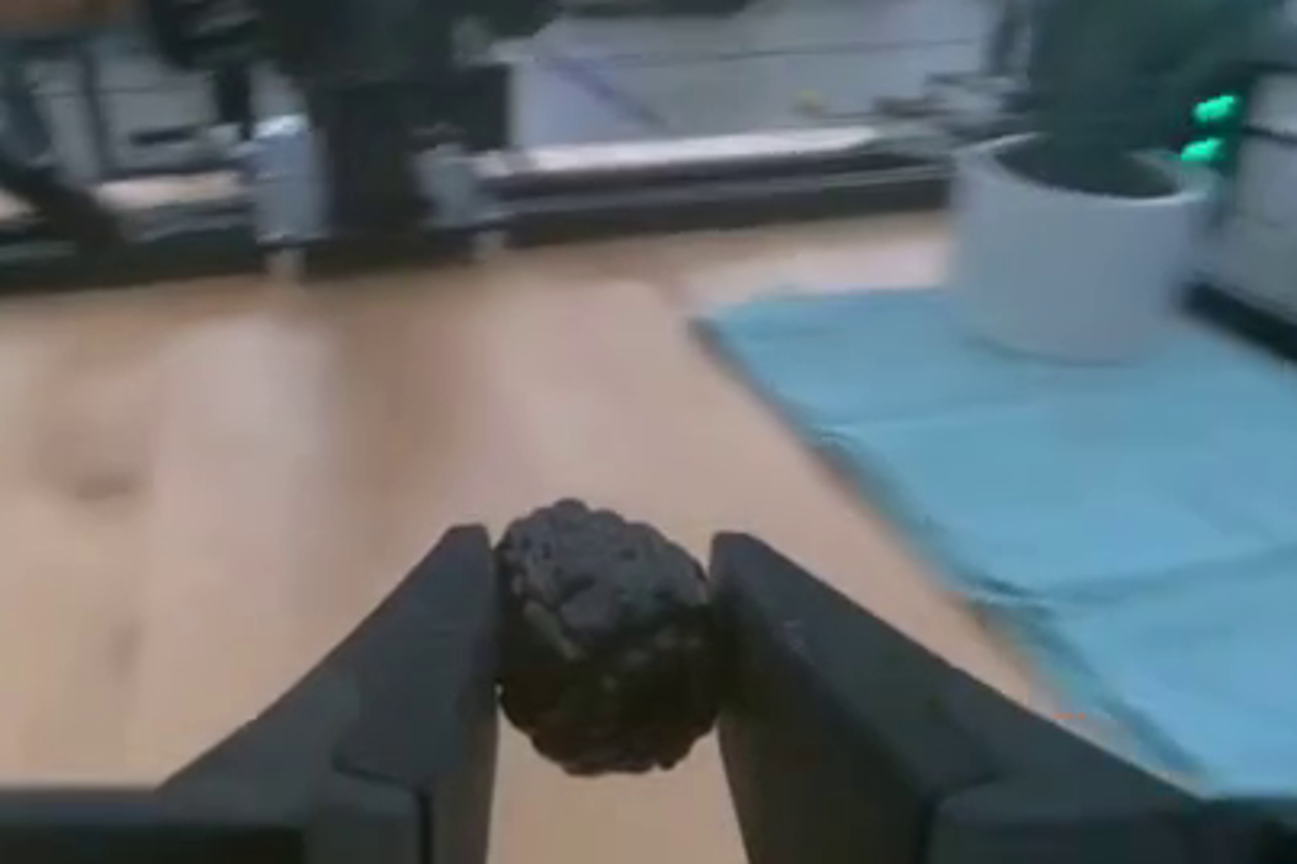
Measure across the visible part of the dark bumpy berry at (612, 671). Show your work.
Physical size ≈ 2.5 cm
Opposite edges: (606, 513), (617, 773)
Apparent size = √((617 − 606)² + (773 − 513)²) = 260 px
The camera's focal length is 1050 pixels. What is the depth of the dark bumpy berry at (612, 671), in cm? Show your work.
Depth = focal length × physical size ÷ apparent size = 1050 × 2.5 ÷ 260 = 10.1 cm
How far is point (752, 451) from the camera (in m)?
0.394
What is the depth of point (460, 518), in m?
0.355
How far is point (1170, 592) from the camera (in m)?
0.315
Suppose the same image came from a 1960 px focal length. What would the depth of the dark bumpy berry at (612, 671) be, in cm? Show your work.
Depth = focal length × physical size ÷ apparent size = 1960 × 2.5 ÷ 260 = 18.8 cm
